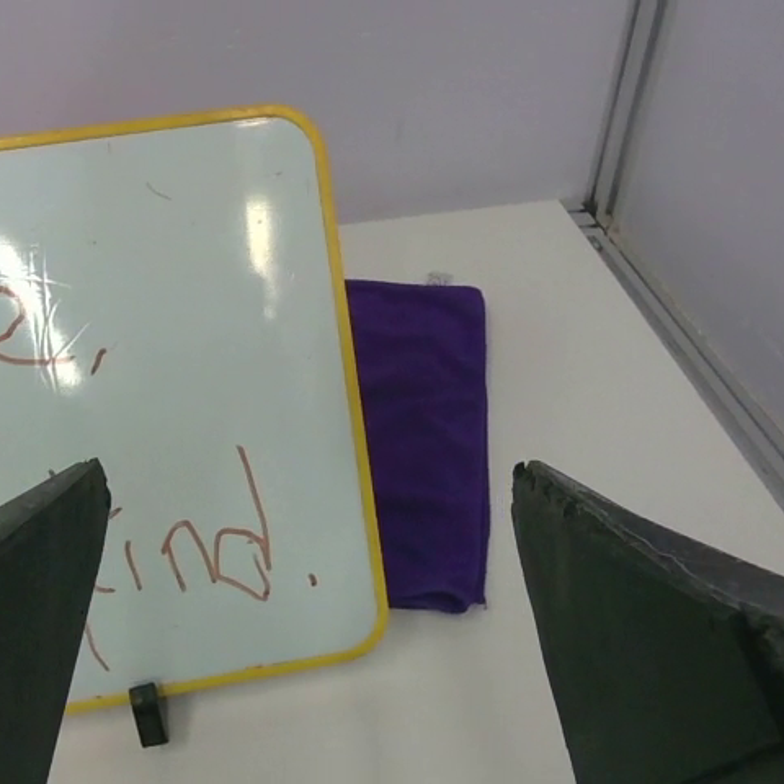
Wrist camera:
To line up with the purple cloth @ (422,432), the gripper must shift right.
The camera depth at the purple cloth @ (422,432) is 48.8 cm.
